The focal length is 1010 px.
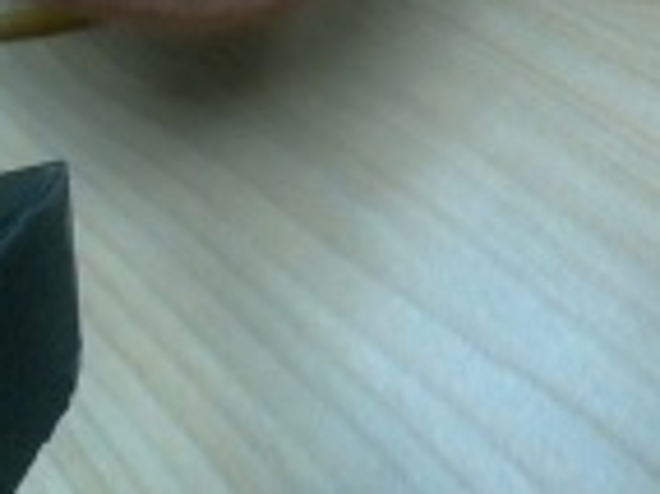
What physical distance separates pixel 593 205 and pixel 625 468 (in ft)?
0.18

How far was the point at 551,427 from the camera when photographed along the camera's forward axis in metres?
0.17

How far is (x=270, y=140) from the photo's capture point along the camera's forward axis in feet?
0.72

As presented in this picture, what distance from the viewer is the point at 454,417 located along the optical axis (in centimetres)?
17.5

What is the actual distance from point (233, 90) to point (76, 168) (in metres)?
0.04

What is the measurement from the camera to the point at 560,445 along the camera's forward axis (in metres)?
0.17

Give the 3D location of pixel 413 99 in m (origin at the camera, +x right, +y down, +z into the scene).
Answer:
(0.019, -0.033, 0.223)

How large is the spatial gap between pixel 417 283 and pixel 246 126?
0.186 feet

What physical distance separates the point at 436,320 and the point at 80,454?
0.07 metres

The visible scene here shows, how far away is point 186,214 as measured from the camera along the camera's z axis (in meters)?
0.21

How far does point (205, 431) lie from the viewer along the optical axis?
178 millimetres

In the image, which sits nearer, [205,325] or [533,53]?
[205,325]

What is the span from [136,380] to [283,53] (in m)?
0.09

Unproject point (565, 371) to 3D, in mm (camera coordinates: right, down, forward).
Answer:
(42, 22, 178)

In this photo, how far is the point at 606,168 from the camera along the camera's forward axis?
20.5 centimetres

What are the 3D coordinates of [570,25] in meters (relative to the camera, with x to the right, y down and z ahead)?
(0.057, -0.053, 0.233)

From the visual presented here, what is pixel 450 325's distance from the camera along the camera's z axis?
0.611 ft

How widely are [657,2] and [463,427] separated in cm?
12.2

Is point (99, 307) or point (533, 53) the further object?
point (533, 53)

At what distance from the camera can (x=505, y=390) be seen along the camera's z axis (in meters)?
0.18
